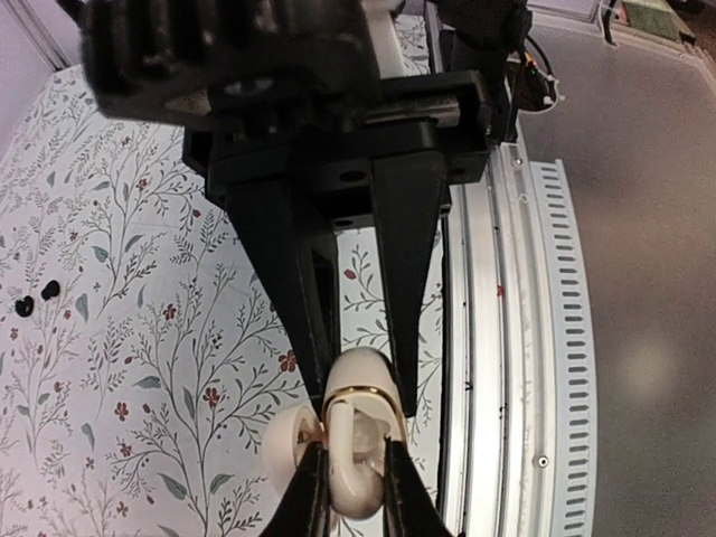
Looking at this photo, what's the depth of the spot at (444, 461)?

Approximately 25.8cm

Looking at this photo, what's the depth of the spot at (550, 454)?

Approximately 24.8cm

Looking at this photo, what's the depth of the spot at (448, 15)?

Approximately 30.2cm

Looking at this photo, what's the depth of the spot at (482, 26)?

Approximately 28.7cm

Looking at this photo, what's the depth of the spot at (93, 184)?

Approximately 39.1cm

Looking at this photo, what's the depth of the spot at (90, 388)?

Approximately 29.4cm

